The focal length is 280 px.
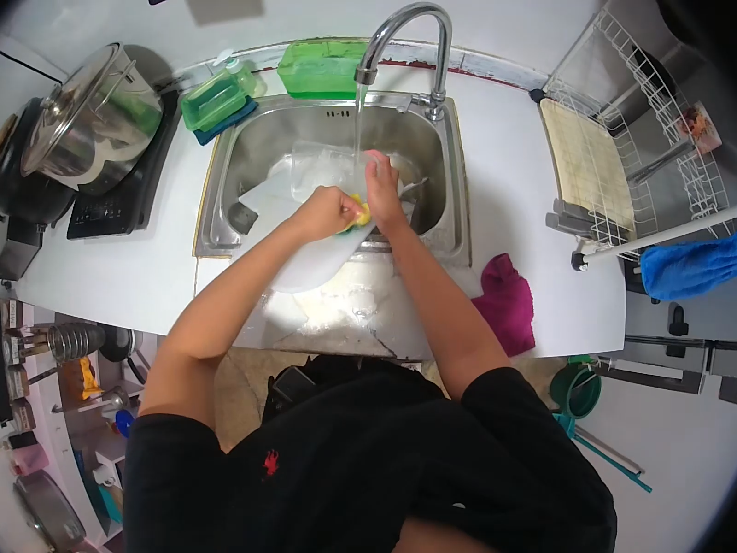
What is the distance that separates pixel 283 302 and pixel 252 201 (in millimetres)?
230

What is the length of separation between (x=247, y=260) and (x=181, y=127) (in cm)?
44.7

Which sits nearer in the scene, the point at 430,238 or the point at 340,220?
the point at 340,220

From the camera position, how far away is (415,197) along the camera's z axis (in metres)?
0.620

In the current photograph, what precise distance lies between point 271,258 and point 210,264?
0.641ft

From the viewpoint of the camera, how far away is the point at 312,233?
36.4 cm

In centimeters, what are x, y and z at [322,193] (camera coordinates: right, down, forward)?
(-6.4, -11.8, 38.7)

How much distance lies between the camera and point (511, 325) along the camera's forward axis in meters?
0.400

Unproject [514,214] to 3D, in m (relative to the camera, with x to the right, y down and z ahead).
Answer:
(0.254, -0.110, 0.434)

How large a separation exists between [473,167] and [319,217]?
0.956 ft

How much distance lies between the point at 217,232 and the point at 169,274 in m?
0.123

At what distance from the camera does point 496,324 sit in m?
0.403

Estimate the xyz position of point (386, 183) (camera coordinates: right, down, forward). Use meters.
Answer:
(0.028, -0.141, 0.413)

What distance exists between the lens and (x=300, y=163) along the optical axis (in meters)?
0.526

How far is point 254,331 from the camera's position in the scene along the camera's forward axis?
1.343 ft

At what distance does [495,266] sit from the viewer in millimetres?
421

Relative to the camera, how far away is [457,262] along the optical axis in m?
0.432

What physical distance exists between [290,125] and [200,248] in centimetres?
32.9

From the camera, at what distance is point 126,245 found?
43.8 cm
